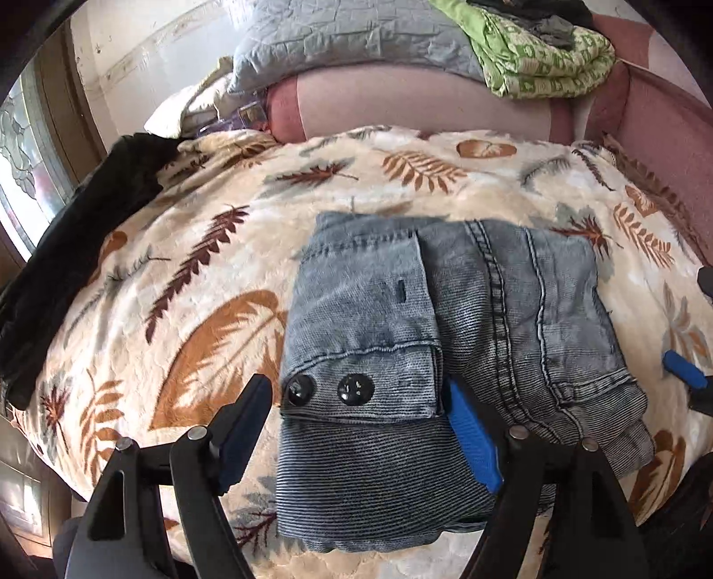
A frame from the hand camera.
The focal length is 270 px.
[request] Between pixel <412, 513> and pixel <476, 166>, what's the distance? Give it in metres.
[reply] About 0.421 m.
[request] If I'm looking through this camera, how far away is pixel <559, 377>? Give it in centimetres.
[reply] About 11.4 cm.
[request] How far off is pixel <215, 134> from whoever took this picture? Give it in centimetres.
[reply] About 52.5 cm.
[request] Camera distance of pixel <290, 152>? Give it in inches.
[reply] About 18.7 in.
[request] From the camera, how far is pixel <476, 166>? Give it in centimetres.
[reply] About 34.2 cm.
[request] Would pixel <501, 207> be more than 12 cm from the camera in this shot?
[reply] Yes.
